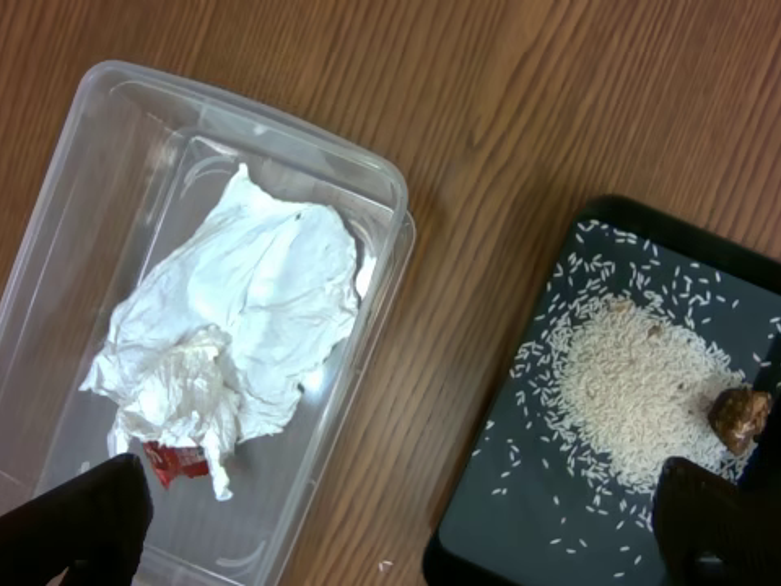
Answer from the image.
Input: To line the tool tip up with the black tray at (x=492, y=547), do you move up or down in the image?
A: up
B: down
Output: B
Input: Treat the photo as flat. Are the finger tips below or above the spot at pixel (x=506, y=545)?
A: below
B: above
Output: B
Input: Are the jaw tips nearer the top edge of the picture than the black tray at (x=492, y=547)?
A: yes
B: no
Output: A
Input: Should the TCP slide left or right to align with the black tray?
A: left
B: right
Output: B
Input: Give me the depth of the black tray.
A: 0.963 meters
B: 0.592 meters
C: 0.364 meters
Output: C
